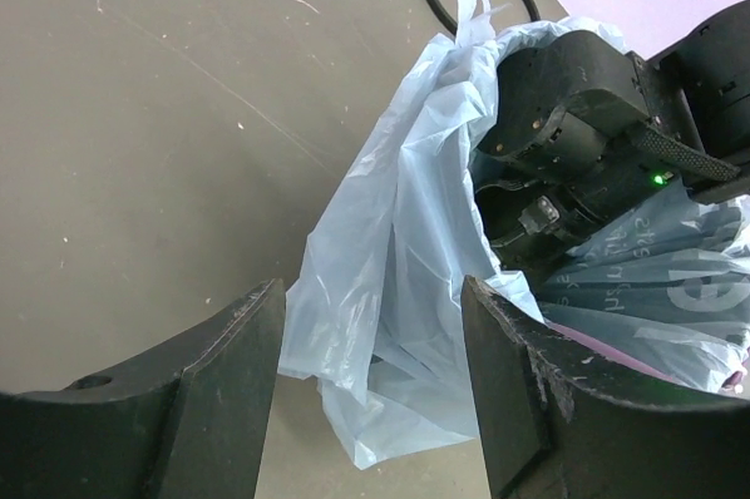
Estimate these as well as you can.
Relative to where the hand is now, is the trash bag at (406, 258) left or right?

right

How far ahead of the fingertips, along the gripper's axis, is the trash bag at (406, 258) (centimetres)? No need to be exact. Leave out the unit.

5

